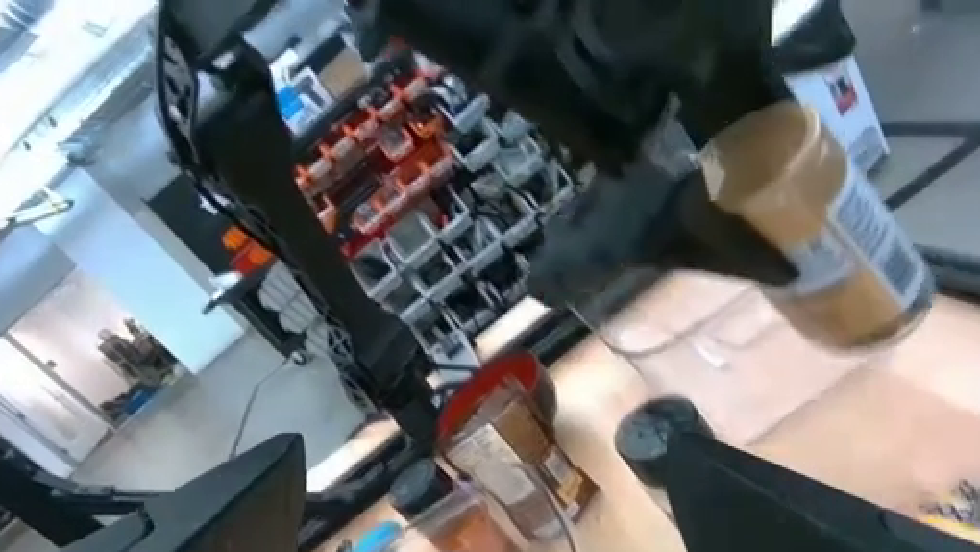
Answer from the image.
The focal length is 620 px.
Compute the left/right, up/down and forward/back components of the move to the lid at [423, 483], in the hand frame. Reply in plain English. To get to the lid at [423, 483]: 0.4 inches to the left, 7.4 inches down and 11.1 inches forward.
